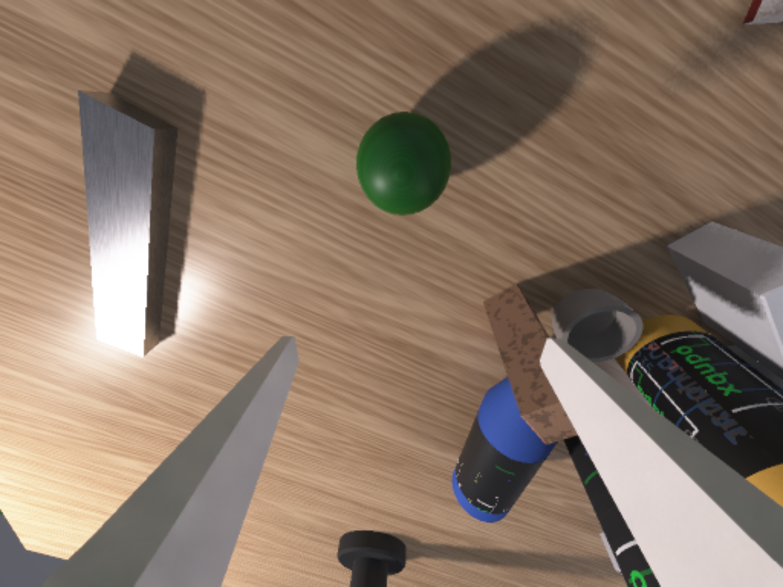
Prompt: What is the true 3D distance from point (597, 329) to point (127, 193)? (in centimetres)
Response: 26.7

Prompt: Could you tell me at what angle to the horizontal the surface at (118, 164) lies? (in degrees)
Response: 0

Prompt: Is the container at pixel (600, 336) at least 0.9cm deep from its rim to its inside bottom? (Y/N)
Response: Y.

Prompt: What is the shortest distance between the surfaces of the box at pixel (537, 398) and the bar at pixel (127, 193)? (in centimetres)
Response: 18.5

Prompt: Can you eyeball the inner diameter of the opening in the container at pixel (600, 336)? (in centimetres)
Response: 3.3

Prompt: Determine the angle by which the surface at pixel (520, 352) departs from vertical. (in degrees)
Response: 0

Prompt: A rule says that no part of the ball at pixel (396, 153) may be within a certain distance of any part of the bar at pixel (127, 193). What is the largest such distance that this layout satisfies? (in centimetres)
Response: 9.2

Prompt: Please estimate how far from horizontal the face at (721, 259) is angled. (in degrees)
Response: 90

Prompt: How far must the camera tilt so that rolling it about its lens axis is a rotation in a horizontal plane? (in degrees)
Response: 32

